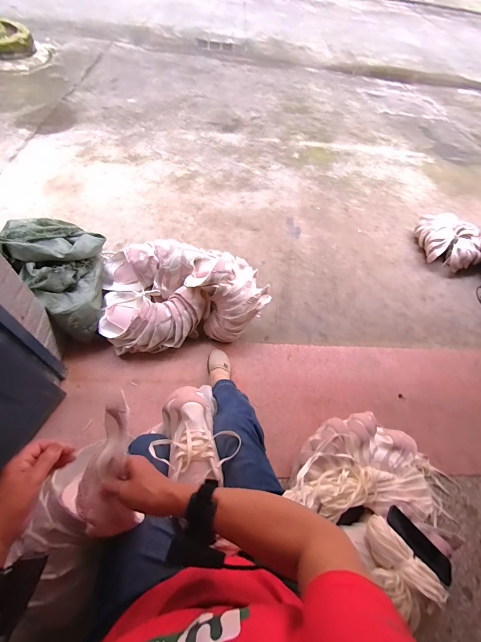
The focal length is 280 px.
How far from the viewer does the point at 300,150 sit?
2.491m

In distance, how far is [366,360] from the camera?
1240 millimetres

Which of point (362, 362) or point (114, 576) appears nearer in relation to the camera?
point (114, 576)

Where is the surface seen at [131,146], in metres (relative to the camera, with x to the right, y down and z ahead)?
(-0.876, -1.401, 2.267)

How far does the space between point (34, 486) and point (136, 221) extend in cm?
145.7

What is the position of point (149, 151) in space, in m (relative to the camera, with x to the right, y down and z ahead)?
(-0.721, -1.354, 2.246)

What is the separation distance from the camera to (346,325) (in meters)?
1.349

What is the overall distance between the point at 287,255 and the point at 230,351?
72.7 centimetres

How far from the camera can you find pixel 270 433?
1.012 meters

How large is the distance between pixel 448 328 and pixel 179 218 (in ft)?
5.238

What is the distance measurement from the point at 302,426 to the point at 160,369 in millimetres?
570

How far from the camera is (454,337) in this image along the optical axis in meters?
1.388

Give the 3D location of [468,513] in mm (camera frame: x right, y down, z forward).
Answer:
(773, 653, 950)

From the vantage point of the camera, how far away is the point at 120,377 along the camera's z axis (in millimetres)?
1034

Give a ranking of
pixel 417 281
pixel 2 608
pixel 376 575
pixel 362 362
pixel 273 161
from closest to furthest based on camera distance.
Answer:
pixel 2 608, pixel 376 575, pixel 362 362, pixel 417 281, pixel 273 161

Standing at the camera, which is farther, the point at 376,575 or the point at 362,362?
the point at 362,362

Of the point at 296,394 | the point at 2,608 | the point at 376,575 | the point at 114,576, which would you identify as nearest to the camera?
the point at 2,608

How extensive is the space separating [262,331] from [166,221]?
932 mm

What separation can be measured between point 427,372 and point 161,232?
149.3 cm

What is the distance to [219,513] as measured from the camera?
34.3 cm

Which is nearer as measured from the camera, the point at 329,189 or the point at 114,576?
the point at 114,576

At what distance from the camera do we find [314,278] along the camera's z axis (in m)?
1.500

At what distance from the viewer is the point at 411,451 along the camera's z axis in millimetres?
909
